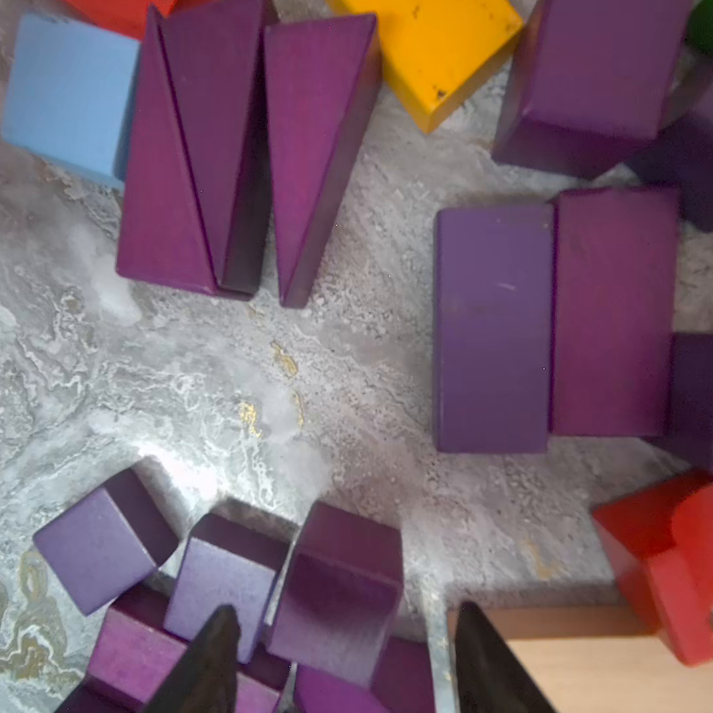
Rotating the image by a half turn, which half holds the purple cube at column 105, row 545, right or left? right
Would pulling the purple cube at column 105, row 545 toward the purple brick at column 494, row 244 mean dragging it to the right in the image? yes
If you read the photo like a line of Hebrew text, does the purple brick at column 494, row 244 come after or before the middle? before
